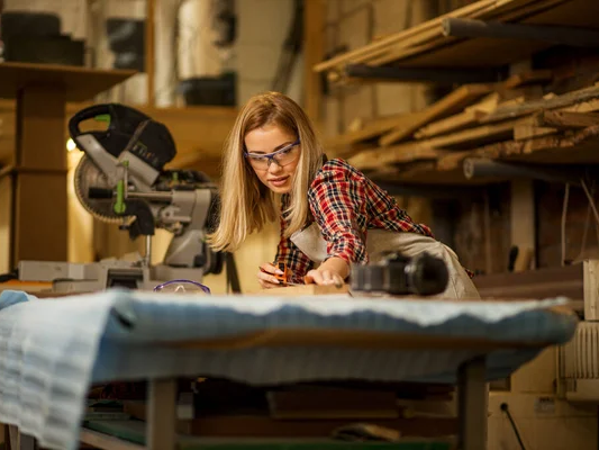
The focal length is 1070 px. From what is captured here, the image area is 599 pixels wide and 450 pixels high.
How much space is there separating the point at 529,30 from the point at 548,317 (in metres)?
2.54

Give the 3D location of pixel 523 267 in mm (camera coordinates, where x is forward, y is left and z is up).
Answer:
(4863, -1012, -191)

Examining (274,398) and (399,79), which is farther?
(399,79)

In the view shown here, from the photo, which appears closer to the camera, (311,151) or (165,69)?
(311,151)

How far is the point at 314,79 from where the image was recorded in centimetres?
745

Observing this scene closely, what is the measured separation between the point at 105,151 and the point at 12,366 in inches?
84.4

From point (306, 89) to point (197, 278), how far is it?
3.51 m

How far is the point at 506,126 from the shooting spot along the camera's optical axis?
13.6 feet

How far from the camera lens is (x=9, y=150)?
768cm

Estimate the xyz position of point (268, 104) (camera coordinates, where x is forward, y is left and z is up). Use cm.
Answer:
(280, 8, 31)

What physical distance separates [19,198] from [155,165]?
874mm

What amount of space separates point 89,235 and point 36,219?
384 cm

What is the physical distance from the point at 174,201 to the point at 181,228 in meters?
0.12

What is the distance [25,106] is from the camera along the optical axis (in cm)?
484

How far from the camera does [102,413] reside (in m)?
2.41

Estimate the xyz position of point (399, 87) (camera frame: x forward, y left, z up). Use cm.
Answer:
(624, -58, 80)

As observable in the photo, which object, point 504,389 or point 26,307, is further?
point 504,389

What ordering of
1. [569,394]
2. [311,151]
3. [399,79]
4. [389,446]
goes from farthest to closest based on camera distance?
[399,79], [569,394], [311,151], [389,446]

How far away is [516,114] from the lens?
13.3 ft

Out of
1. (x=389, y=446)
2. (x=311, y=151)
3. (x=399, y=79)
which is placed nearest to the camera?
(x=389, y=446)

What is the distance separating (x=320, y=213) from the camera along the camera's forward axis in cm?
260

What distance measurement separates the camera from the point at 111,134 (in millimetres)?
4154

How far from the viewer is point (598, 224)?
14.5 feet
